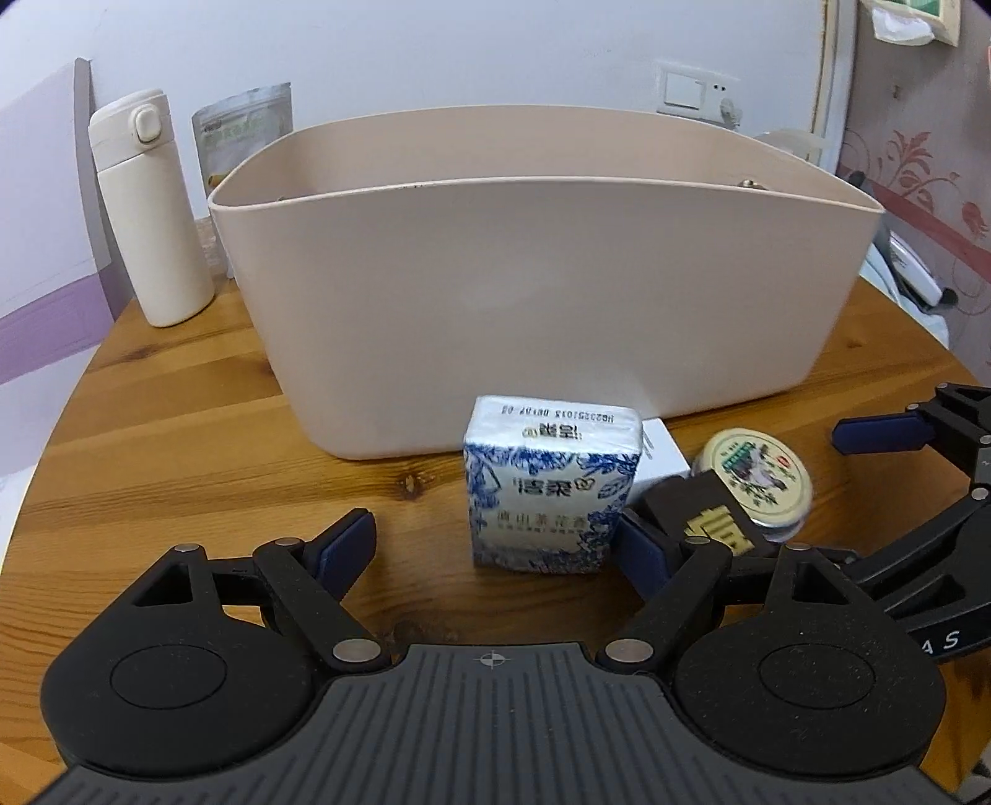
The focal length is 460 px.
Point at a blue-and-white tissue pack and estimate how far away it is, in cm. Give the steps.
Pixel: (549, 490)
Edges: (465, 478), (628, 494)
Apparent size = √((628 − 465)² + (494 − 478)²) = 164 px
Real size ≈ 4.4 cm
Depth = focal length × real size / apparent size = 460 × 4.4 / 164 = 12.3 cm
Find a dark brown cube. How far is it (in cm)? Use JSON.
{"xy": [707, 514], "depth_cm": 13.8}
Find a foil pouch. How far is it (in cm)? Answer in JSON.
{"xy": [242, 140], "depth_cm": 28.8}
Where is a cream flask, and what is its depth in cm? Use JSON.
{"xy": [149, 211], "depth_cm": 23.2}
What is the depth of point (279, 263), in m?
0.12
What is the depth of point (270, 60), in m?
0.40
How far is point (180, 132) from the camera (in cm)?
40.8
